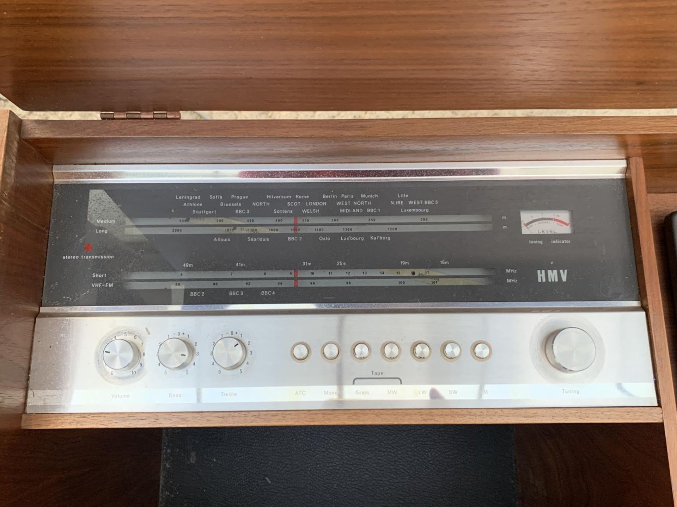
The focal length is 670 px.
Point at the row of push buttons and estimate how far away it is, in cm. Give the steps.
Location: (392, 351)
Opposite edges: (291, 351), (490, 351)
Size in the image = 490 - 291 = 199 px
Real size ~ 12.9 cm
Distance = focal length * real size / size in the image = 670 * 12.9 / 199 = 43.4 cm
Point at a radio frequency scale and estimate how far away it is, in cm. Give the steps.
Location: (340, 288)
Opposite edges: (46, 288), (634, 284)
Size in the image = sqrt((634 - 46)**2 + (288 - 284)**2) = 588 px
Real size ~ 39.5 cm
Distance = focal length * real size / size in the image = 670 * 39.5 / 588 = 45.0 cm
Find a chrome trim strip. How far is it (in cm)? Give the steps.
Location: (336, 305)
Opposite edges: (40, 309), (637, 305)
Size in the image = sqrt((637 - 40)**2 + (309 - 305)**2) = 597 px
Real size ~ 39.8 cm
Distance = focal length * real size / size in the image = 670 * 39.8 / 597 = 44.7 cm
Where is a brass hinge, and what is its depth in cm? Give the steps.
Location: (142, 115)
Opposite edges: (101, 116), (180, 115)
Size in the image = sqrt((180 - 101)**2 + (116 - 115)**2) = 79 px
Real size ~ 5.3 cm
Distance = focal length * real size / size in the image = 670 * 5.3 / 79 = 44.9 cm
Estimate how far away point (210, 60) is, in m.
0.41
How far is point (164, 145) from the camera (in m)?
0.45
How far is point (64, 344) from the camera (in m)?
0.44
